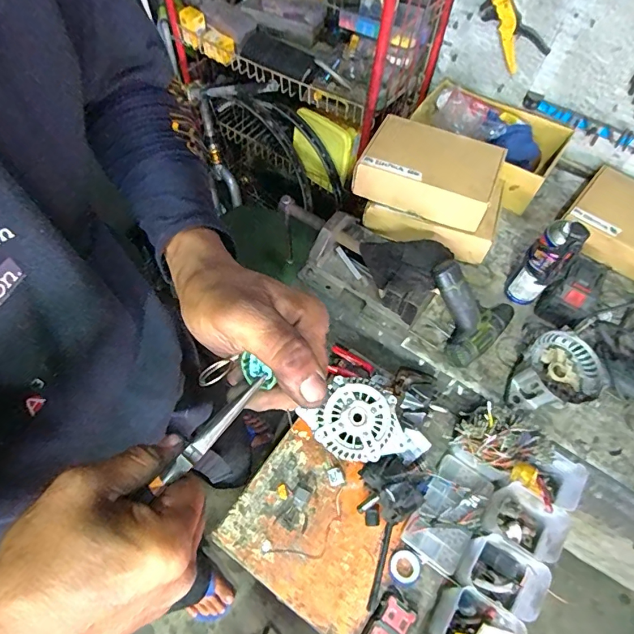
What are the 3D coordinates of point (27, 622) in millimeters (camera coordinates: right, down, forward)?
(-120, 126, 180)

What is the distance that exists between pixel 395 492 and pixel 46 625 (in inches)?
23.35

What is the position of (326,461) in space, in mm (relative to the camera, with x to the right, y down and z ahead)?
(19, 273, 822)

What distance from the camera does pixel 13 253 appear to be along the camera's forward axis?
0.24 meters

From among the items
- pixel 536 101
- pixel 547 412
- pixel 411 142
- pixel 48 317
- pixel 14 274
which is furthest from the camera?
pixel 536 101

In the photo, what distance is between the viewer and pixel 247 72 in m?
1.19

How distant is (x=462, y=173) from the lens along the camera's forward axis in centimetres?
88.7

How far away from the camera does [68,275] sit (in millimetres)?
271

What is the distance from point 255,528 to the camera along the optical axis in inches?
29.96

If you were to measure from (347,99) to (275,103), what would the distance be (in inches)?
10.14

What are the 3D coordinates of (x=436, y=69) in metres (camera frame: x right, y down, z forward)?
(0.319, -0.662, 1.168)

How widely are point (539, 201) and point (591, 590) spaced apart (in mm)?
1057

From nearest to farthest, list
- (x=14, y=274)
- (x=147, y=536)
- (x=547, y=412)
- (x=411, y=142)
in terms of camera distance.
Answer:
(x=147, y=536) → (x=14, y=274) → (x=547, y=412) → (x=411, y=142)

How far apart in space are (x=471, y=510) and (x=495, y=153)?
2.321 ft

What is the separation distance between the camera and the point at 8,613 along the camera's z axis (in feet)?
0.59

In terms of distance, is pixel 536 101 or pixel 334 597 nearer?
pixel 334 597

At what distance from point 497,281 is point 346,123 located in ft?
1.97

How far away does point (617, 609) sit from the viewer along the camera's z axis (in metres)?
1.17

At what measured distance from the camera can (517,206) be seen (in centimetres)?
103.8

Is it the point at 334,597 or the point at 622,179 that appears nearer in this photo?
the point at 334,597

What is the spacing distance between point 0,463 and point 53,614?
0.13 metres

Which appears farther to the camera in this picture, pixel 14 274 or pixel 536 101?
pixel 536 101

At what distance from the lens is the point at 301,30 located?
119.0 centimetres
